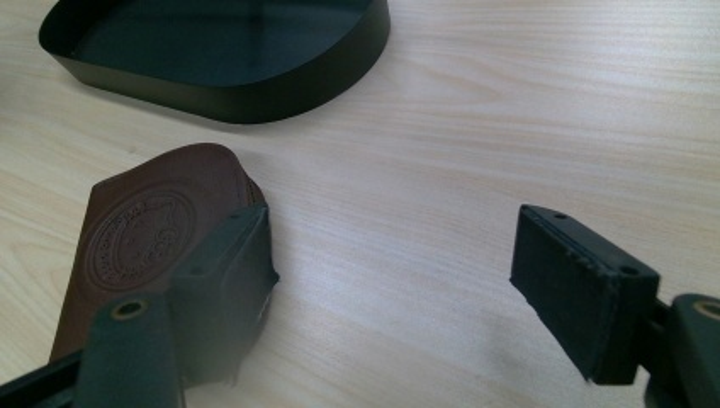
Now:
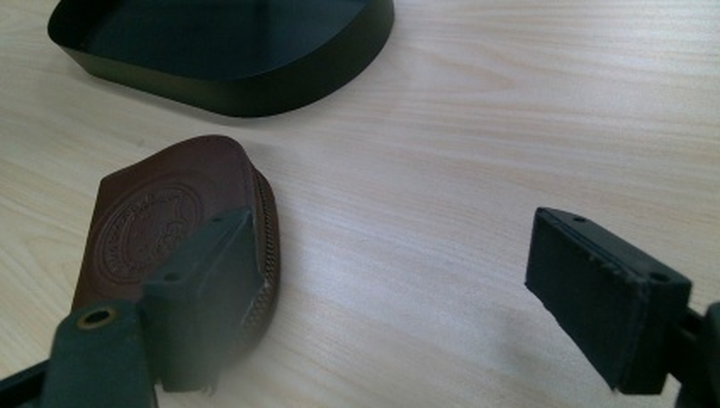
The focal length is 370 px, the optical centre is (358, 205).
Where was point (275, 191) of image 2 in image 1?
[268, 199]
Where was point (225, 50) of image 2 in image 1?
[218, 58]
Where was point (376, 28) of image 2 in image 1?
[368, 40]
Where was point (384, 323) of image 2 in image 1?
[375, 330]
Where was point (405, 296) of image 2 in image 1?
[395, 303]
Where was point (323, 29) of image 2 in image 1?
[316, 40]
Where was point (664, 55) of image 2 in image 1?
[644, 71]
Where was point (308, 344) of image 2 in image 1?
[299, 351]
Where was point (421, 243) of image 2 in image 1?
[412, 252]
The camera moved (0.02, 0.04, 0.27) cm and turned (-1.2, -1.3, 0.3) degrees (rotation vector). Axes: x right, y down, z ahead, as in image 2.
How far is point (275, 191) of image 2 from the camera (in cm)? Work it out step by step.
In image 1: (268, 199)
Lens distortion: small
Without the rotation = (268, 199) rotated by (1.2, 1.3, -0.3) degrees = (277, 192)
Parallax in x = 277 - 275 = 2 px, too small to triangulate
Depth ~ 18.5 cm
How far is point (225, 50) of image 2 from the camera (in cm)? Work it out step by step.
In image 1: (218, 58)
Lens distortion: small
Without the rotation = (218, 58) rotated by (1.2, 1.3, -0.3) degrees = (226, 51)
Parallax in x = 226 - 225 = 1 px, too small to triangulate
Depth ~ 25.9 cm
